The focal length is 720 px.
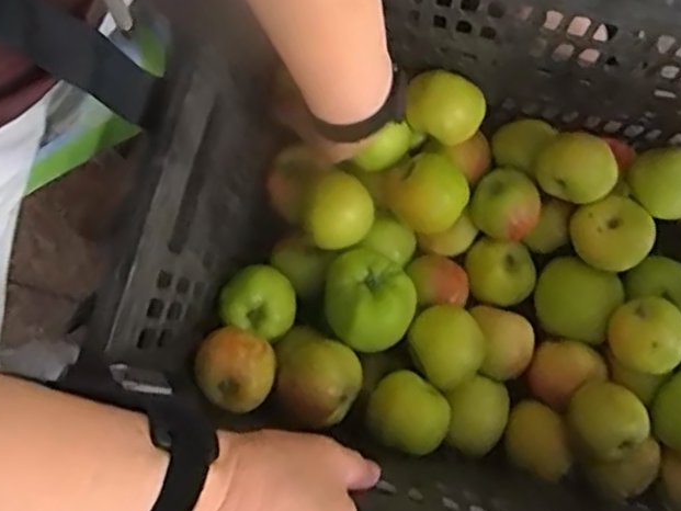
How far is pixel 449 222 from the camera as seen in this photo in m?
0.581

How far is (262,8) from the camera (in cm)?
35.6

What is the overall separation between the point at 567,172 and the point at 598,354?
158 mm

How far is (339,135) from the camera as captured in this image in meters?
0.464

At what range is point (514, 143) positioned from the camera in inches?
25.25

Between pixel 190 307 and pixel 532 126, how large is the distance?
13.42 inches

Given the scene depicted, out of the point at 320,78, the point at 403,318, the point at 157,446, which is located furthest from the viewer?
the point at 403,318

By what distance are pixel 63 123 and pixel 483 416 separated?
1.289ft

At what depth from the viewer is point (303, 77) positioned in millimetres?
395

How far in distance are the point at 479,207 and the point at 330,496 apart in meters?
0.316

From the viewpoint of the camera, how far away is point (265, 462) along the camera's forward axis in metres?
0.359

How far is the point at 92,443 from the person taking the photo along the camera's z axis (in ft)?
0.976

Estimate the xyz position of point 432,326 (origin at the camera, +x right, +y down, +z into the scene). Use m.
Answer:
(0.076, 0.054, 0.592)

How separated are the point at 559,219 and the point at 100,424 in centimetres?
44.1

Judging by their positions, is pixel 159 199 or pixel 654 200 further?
pixel 654 200

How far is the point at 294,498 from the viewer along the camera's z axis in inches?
14.03

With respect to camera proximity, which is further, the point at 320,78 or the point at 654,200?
the point at 654,200

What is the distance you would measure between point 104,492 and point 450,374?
336mm

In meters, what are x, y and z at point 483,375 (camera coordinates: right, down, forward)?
(0.120, 0.096, 0.611)

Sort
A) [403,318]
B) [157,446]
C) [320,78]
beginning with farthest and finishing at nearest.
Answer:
[403,318] > [320,78] > [157,446]

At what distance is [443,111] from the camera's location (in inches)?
22.65

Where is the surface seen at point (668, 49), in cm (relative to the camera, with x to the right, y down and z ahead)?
(22.8, -14.4, 47.8)
